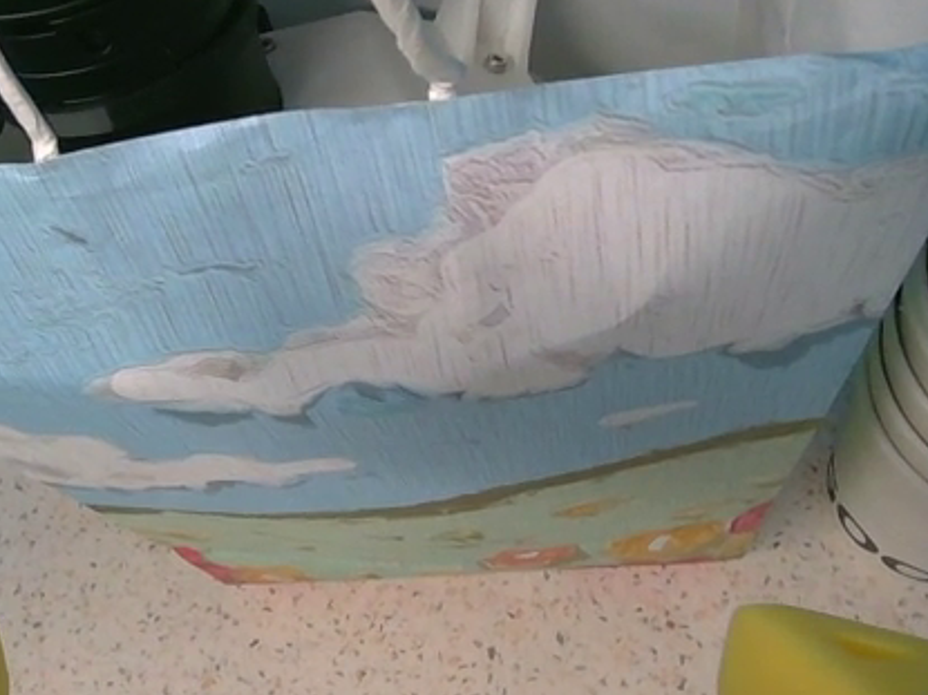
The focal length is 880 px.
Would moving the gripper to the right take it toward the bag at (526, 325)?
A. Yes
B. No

A

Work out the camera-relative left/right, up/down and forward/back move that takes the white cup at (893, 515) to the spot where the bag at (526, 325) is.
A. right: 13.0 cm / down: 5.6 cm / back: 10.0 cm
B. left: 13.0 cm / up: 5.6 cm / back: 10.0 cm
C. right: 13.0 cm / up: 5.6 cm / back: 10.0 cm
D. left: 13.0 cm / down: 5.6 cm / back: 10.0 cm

B

